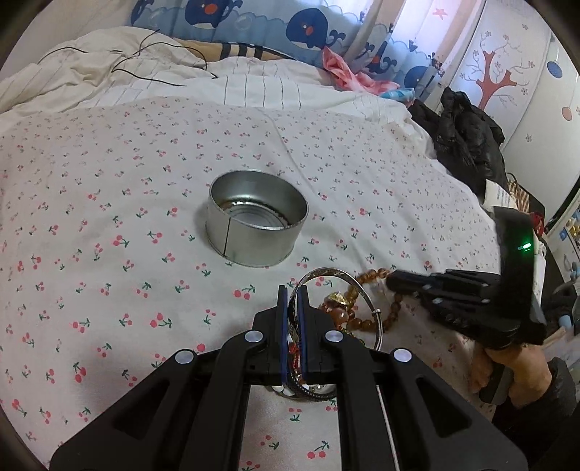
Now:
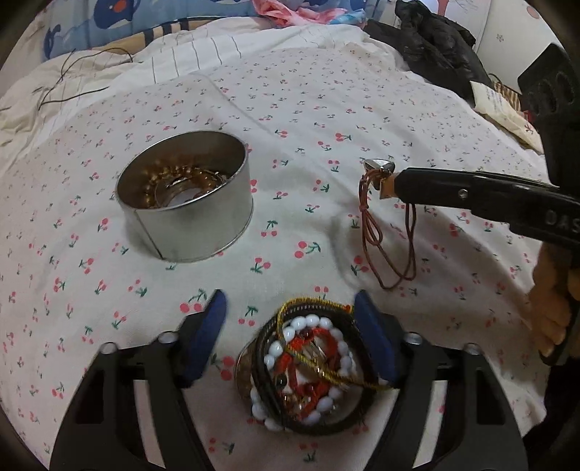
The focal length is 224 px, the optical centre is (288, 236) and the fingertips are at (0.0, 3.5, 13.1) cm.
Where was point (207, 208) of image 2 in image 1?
[270, 237]
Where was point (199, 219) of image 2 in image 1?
[261, 241]
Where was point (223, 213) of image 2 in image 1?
[279, 244]
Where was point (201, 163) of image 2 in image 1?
[269, 201]
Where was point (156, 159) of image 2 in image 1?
[236, 184]
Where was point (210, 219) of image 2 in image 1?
[269, 243]
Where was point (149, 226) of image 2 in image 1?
[232, 232]
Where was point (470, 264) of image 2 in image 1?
[431, 325]
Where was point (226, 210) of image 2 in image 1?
[285, 242]
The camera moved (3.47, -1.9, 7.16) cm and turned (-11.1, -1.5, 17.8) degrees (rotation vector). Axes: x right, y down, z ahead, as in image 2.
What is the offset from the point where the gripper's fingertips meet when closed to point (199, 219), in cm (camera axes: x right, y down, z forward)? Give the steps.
Match in image 1: (261, 241)
Lens distortion: too large to triangulate
Depth ≈ 12.0 cm
Right of the camera ≈ -5.1 cm
Down from the camera ≈ -1.0 cm
From the fingertips = (right, down, depth) - fingertips = (-5.1, -1.0, 12.0) - (0.0, 3.5, 13.1) = (-5.1, -4.5, -1.1) cm
Between the fingers? no
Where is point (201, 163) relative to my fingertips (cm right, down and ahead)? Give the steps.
Match in image 1: (269, 201)
Lens distortion: too large to triangulate
Depth ≈ 17.6 cm
Right of the camera ≈ -7.5 cm
Down from the camera ≈ -6.3 cm
From the fingertips = (right, down, depth) - fingertips = (-7.5, -6.3, 17.6) - (0.0, 3.5, 13.1) = (-7.5, -9.8, 4.5) cm
Between the fingers? no
